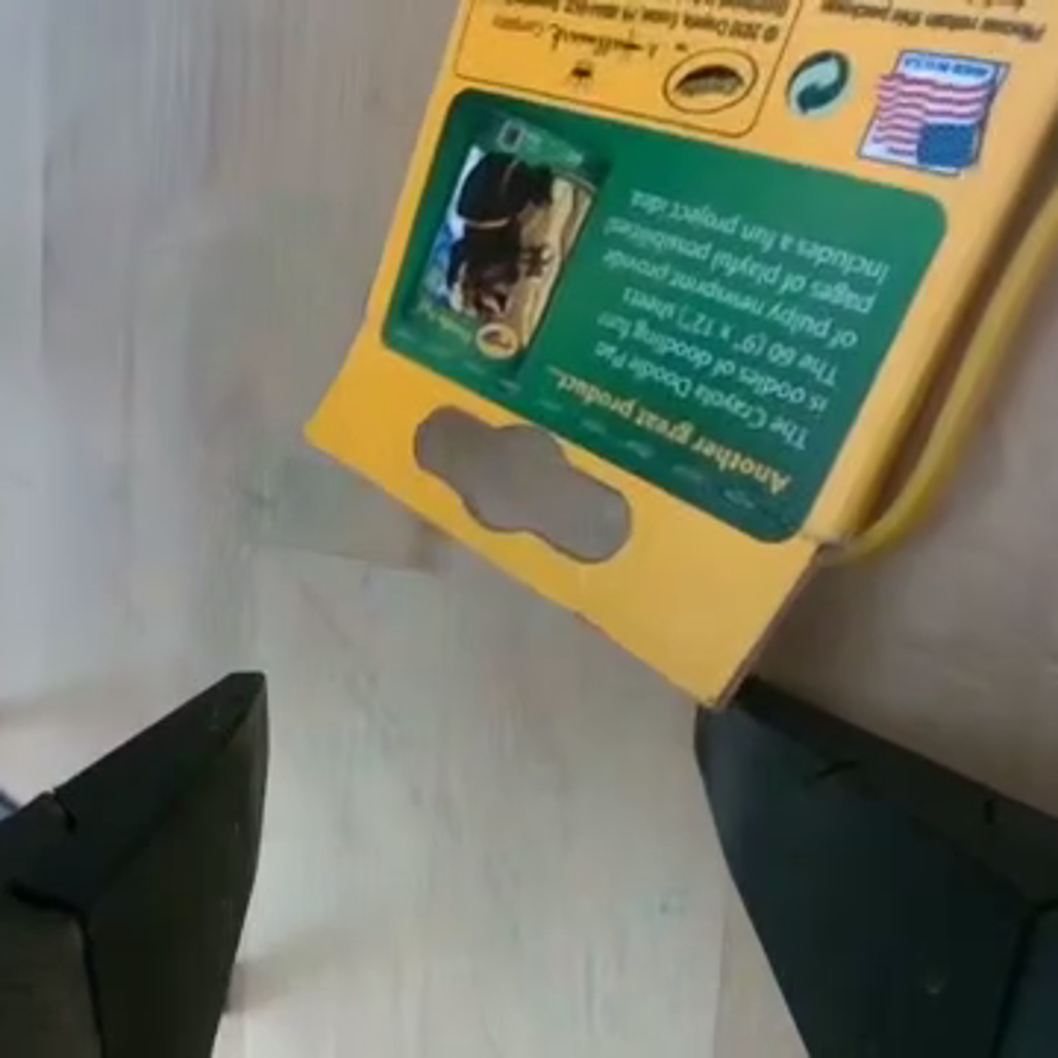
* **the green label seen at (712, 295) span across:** 3.2 centimetres
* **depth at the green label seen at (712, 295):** 9.2 centimetres
